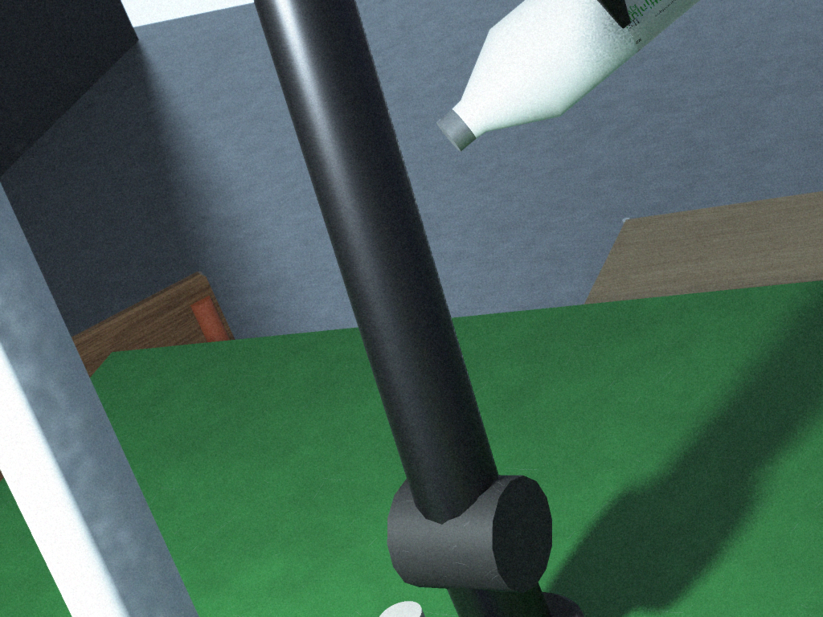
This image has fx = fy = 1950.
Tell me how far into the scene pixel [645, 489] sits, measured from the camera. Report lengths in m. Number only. 1.56
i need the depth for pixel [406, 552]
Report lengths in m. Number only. 1.34
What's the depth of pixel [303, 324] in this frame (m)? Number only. 4.24
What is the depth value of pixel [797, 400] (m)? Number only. 1.59
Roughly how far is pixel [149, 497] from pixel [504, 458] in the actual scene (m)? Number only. 0.36
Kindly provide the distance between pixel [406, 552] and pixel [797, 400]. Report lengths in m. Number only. 0.41
